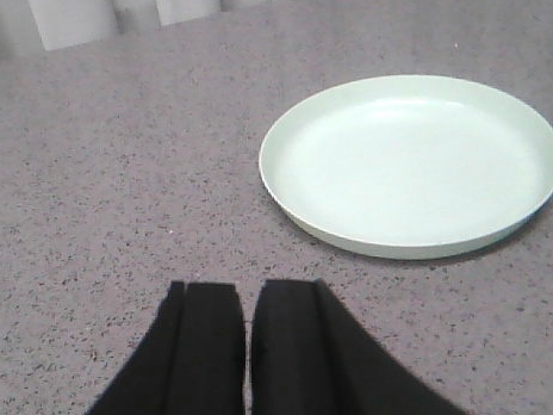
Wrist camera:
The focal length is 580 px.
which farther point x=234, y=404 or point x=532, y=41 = point x=532, y=41
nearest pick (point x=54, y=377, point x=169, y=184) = point x=54, y=377
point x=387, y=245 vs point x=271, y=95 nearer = point x=387, y=245
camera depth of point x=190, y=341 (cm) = 9.4
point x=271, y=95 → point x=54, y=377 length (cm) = 28.7
